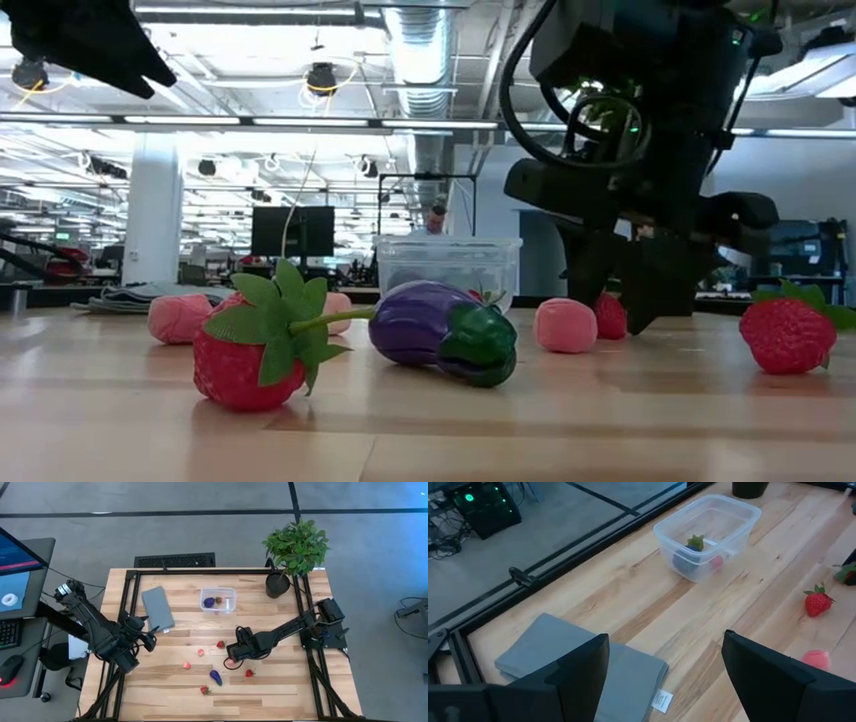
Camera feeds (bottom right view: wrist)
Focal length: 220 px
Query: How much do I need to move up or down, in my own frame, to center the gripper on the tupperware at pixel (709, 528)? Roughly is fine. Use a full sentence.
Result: The gripper's vertical error to the tupperware at pixel (709, 528), expressed in its own frame, is 5 cm up.
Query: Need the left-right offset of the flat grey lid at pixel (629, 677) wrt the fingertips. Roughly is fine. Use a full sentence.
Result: The horizontal offset in the image from the tool tip to the flat grey lid at pixel (629, 677) is 3 cm to the left.
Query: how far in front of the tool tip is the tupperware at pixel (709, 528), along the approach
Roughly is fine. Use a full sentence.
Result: Moving straight along its axis, the tool tip reaches the level of the tupperware at pixel (709, 528) after 41 cm.
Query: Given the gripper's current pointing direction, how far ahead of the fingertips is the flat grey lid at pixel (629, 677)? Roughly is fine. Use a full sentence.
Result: The flat grey lid at pixel (629, 677) lies ahead of the gripper tips, along the gripper axis, by 14 cm.
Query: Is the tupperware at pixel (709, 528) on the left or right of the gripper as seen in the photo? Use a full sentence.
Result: With the gripper as reference, the tupperware at pixel (709, 528) sits to the right.
